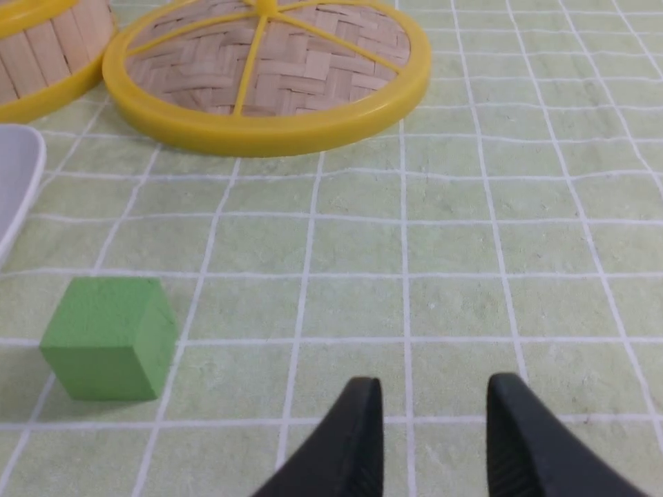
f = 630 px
### Could you tell me whether the green cube at pixel (x=109, y=339) would fit into a gap 4 centimetres wide?
A: Yes
B: No
B

### What depth does the camera see the green cube at pixel (x=109, y=339) at?
A: 22.7 centimetres
B: 41.5 centimetres
C: 12.4 centimetres
A

